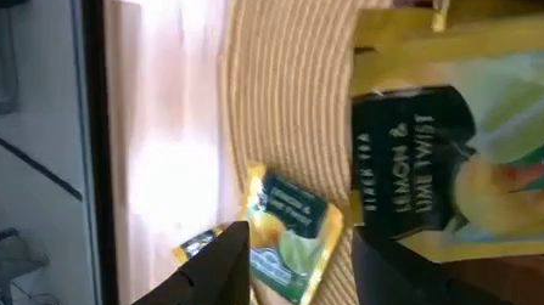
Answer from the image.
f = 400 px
From where this photo was taken, how far away is the spot at (37, 84)? -> 2.37 meters
What depth does the camera see the spot at (73, 201) at? -> 2.37 meters
Judging from the image, how far is the spot at (63, 141) from the spot at (66, 237)? -> 0.69 meters
how far apart the spot at (37, 84) and the spot at (73, 201) -> 0.73 meters
Give me the range from the camera to the spot at (63, 141). -> 2.30 meters
What's the camera's distance to the spot at (426, 293)? -> 0.07 meters
Checking: how far is the spot at (426, 293) from the spot at (234, 137)? -> 0.19 meters
